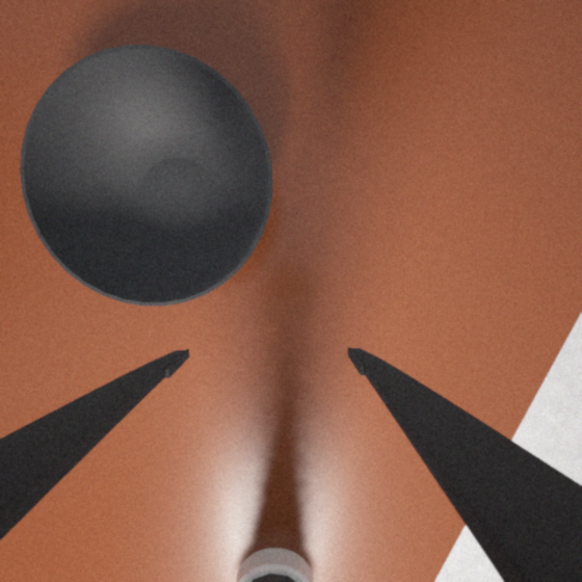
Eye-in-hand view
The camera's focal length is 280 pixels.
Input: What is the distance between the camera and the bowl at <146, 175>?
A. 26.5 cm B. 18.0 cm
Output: A
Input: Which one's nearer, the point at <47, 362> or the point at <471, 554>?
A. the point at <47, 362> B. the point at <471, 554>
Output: A
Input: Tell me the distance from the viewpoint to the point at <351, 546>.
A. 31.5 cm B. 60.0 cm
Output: A
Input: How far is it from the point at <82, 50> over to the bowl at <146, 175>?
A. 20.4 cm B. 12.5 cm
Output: B
